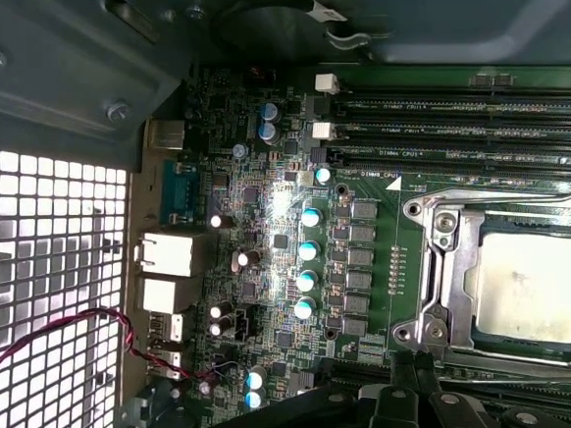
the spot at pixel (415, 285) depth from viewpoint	6.6 inches
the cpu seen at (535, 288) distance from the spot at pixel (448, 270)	1.3 inches
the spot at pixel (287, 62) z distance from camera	7.0 inches
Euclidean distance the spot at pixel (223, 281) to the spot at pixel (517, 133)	5.7 inches
